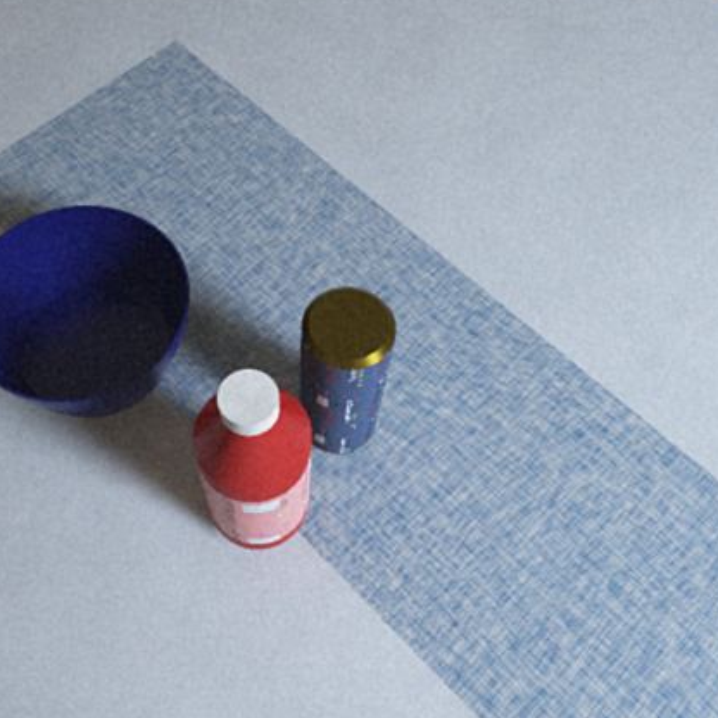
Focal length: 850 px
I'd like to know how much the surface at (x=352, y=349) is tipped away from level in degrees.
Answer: about 1 deg
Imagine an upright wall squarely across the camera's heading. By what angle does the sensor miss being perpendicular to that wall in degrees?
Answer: about 28 deg
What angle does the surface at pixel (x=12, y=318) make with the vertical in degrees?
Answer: about 19 deg
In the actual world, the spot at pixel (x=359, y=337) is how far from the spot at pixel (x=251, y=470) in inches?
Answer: about 4 inches
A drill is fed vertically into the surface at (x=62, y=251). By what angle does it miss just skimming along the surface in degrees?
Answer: about 17 deg
